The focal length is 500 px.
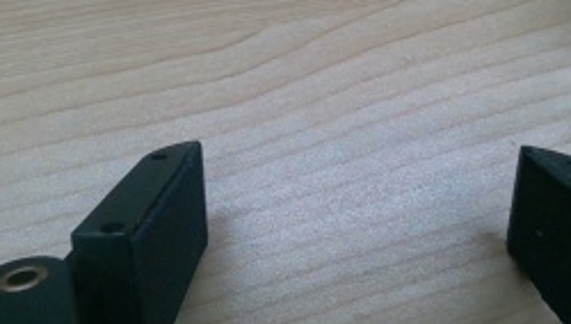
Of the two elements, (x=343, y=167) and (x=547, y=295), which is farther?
(x=343, y=167)

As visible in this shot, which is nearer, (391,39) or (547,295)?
(547,295)

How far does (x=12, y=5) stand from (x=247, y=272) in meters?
0.106

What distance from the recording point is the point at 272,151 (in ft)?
0.398

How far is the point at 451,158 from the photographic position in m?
0.119

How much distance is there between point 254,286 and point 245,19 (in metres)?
0.075

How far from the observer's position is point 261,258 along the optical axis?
11.0 cm

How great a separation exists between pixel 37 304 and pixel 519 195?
3.07 inches

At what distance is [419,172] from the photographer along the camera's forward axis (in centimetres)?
11.7

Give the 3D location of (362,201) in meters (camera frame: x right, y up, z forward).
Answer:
(0.018, -0.009, 0.115)

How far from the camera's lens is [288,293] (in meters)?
0.106

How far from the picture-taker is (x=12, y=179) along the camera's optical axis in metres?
0.120

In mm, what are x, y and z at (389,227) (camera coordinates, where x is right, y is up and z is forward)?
(24, -15, 112)

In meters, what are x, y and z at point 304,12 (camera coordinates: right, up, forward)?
(0.006, 0.043, 0.141)

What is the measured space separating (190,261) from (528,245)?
6.0 centimetres

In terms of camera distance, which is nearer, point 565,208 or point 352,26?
point 565,208

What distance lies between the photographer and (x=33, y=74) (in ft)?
0.440

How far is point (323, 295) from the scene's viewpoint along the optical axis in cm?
10.5

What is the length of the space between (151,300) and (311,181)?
0.174 feet

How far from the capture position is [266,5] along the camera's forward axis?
0.143 metres

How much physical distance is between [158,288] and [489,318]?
0.224 ft

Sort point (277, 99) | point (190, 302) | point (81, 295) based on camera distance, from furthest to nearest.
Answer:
point (277, 99) > point (190, 302) > point (81, 295)

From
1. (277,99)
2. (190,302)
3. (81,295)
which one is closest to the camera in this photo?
(81,295)
